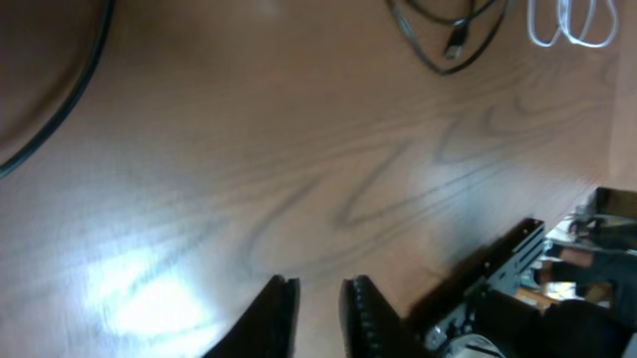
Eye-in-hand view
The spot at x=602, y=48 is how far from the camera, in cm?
57.6 centimetres
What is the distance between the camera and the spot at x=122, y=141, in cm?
18.2 centimetres
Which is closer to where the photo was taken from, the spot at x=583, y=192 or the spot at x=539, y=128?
the spot at x=539, y=128
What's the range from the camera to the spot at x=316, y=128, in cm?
25.6 centimetres
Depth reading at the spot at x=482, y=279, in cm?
41.0 centimetres
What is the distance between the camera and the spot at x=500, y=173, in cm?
43.9 centimetres
